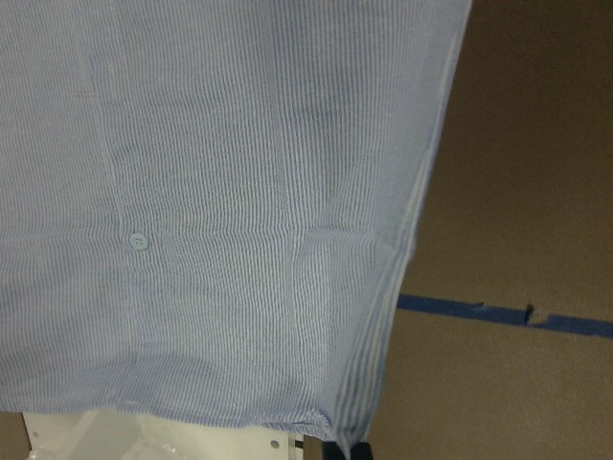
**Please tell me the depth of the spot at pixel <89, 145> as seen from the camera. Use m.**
Roughly 0.245 m.

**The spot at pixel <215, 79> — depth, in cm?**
Roughly 21.9 cm.

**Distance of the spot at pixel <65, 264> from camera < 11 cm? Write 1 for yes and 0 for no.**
0

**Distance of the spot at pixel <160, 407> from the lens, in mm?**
Somewhere near 247 mm.

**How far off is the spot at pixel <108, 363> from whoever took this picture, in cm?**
It's 26.2 cm away.

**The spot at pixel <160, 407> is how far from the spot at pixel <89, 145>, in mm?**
Roughly 151 mm.

